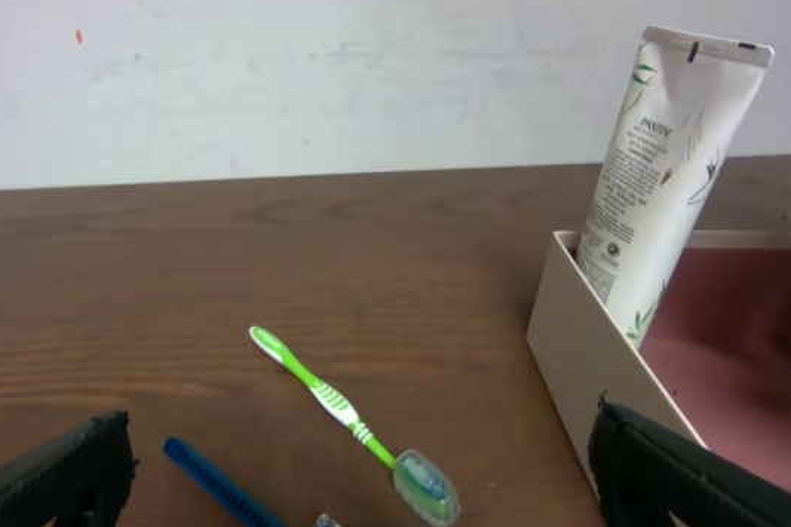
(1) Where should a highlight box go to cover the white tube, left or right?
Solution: right
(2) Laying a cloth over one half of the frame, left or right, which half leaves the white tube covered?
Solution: right
